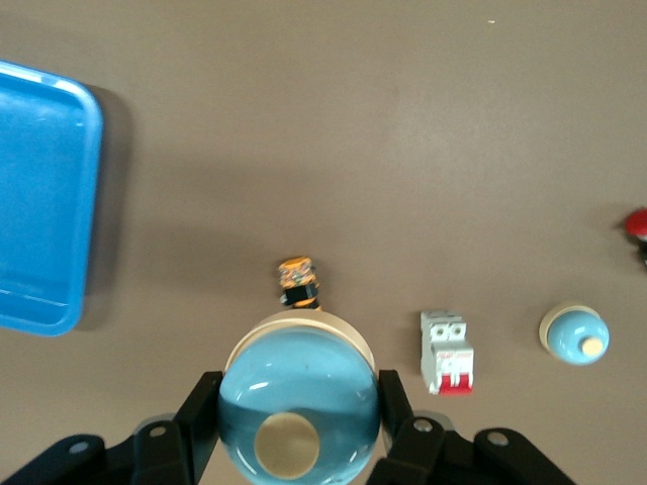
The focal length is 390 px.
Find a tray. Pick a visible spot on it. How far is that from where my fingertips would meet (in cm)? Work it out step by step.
Where the fingertips would meet: pixel (300, 386), depth ≈ 16.4 cm
Tray: pixel (40, 202), depth ≈ 40.4 cm
Ahead = object depth − fingertip depth = 40.4 − 16.4 = 24.0 cm
Right of the fingertips ≈ -28.6 cm
Down from the fingertips ≈ -10.3 cm
Straight-line distance = √(ahead² + right² + down²) = √(24.0² + (-28.6)² + (-10.3)²) = 38.7 cm
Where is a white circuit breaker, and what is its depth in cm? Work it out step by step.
Location: (448, 354)
Edge pixels: (446, 312), (448, 394)
Apparent size = √((448 − 446)² + (394 − 312)²) = 82 px
True size ≈ 8.2 cm
Depth = focal length × true size / apparent size = 390 × 8.2 / 82 = 39.0 cm
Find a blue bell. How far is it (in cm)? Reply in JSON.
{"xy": [298, 404], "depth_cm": 12.5}
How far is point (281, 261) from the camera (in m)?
0.419
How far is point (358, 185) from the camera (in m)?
0.400
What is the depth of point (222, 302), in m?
0.430
